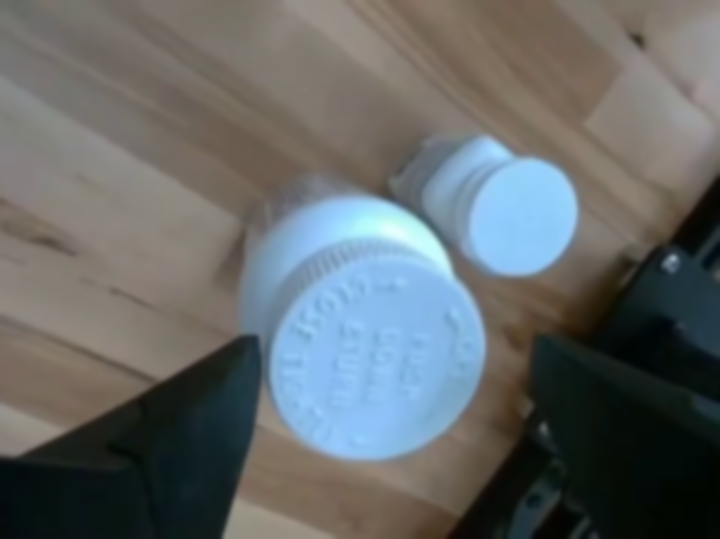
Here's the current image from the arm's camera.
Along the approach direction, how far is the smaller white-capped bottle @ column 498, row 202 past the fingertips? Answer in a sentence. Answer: Along the tool axis, the smaller white-capped bottle @ column 498, row 202 sits beyond the tool tip by 6.0 centimeters.
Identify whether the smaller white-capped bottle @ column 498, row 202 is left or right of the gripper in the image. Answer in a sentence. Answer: With the gripper as reference, the smaller white-capped bottle @ column 498, row 202 sits to the right.
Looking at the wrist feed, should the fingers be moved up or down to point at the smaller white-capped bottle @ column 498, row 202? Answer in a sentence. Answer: In my own camera frame, to point at the smaller white-capped bottle @ column 498, row 202 I have to go up.
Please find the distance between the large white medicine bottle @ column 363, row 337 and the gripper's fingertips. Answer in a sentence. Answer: The Euclidean distance from the gripper fingertips to the large white medicine bottle @ column 363, row 337 is 1.2 centimeters.
